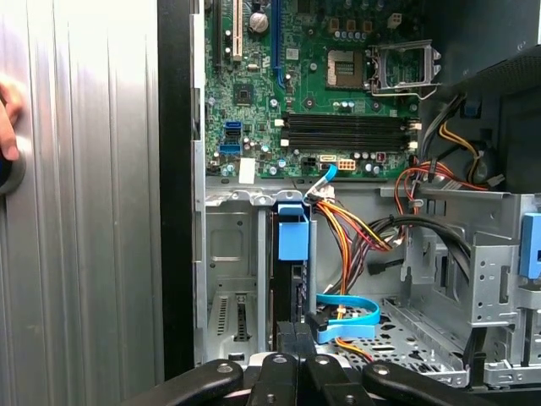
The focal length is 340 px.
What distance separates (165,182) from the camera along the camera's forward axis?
0.20 m

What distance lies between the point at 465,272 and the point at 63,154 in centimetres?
41.2

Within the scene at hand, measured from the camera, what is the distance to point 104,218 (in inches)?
14.61

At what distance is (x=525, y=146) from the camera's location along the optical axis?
14.26 inches

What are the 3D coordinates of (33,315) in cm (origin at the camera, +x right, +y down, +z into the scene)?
(-26.6, 12.1, 37.1)

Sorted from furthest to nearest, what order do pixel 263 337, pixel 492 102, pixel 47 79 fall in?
pixel 492 102, pixel 47 79, pixel 263 337

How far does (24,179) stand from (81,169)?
0.199ft

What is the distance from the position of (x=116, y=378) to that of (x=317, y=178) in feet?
1.08

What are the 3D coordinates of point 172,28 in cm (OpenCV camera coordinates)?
(-5.7, -10.4, 19.3)

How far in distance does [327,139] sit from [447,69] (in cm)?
13.8

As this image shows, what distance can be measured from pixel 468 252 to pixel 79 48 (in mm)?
433

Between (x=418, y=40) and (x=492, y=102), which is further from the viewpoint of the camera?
(x=492, y=102)

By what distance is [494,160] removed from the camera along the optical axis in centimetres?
39.3

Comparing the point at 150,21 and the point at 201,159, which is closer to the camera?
the point at 201,159

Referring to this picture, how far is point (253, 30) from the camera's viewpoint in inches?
13.53

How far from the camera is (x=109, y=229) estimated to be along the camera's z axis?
37.3 cm

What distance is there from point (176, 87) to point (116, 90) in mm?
208

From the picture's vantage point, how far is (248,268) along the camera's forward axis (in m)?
0.39

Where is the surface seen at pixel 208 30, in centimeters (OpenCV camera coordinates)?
(-6.5, -18.4, 34.7)

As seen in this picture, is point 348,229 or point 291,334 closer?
point 291,334

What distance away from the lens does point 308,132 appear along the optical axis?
359 millimetres

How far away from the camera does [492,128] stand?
394 millimetres

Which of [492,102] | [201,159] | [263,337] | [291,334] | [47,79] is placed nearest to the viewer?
[291,334]
